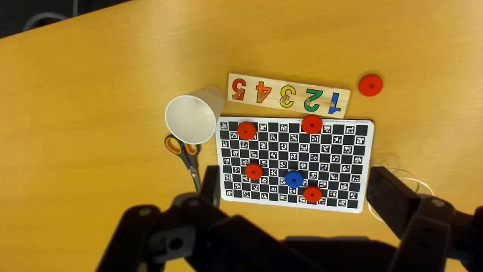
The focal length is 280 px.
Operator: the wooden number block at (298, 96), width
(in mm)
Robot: About 53 mm across.
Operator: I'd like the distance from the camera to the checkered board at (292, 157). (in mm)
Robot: I'd say 553 mm.
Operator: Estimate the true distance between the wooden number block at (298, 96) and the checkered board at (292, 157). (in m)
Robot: The distance is about 0.126 m.
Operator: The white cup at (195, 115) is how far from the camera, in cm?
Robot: It's about 52.5 cm away.
